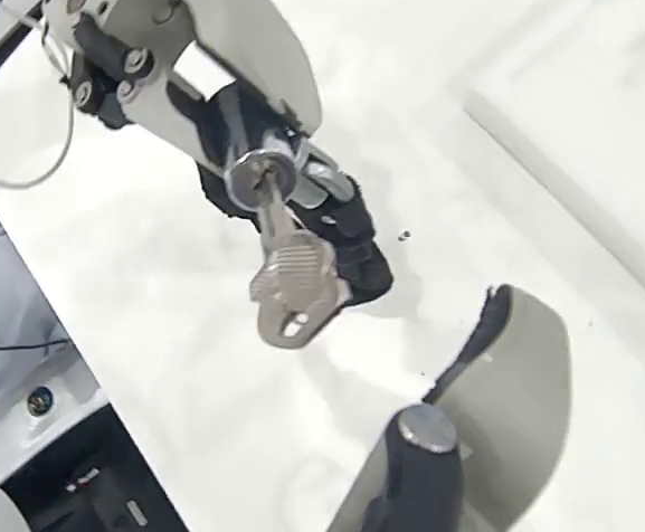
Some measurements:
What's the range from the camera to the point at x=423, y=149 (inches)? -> About 18 inches from the camera.
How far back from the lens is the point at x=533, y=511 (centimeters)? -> It's 41 centimeters away.
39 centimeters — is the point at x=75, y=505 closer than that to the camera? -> No
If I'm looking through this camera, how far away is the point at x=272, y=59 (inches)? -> It's 6 inches away.
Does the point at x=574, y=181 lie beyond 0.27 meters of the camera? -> Yes
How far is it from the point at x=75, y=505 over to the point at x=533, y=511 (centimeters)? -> Roughly 70 centimeters in a straight line.
